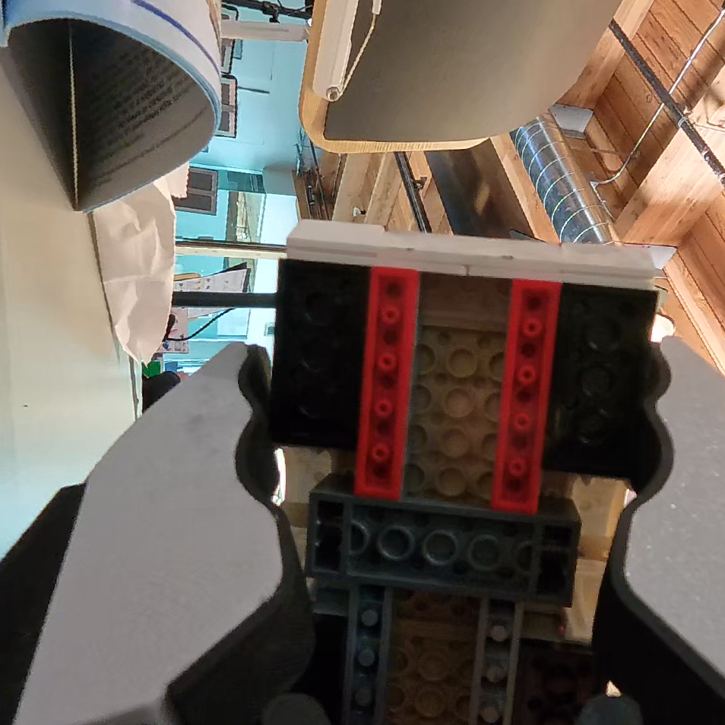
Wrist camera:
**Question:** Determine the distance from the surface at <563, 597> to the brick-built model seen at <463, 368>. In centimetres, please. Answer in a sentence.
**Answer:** The surface at <563, 597> and the brick-built model seen at <463, 368> are 4.5 centimetres apart.

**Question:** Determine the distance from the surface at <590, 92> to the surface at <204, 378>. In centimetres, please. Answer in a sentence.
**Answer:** The surface at <590, 92> and the surface at <204, 378> are 433.0 centimetres apart.

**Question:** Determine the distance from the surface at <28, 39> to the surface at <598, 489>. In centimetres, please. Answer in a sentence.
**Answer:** The surface at <28, 39> and the surface at <598, 489> are 18.0 centimetres apart.

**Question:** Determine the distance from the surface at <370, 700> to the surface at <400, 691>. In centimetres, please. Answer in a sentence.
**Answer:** The surface at <370, 700> and the surface at <400, 691> are 0.6 centimetres apart.

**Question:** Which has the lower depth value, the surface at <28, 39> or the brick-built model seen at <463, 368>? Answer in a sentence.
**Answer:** Looking at the surface at <28, 39> and the brick-built model seen at <463, 368>, the camera sits closer to the brick-built model seen at <463, 368>.

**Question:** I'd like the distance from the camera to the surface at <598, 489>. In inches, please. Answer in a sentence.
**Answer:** The distance between the lens and the surface at <598, 489> is 4.3 inches.

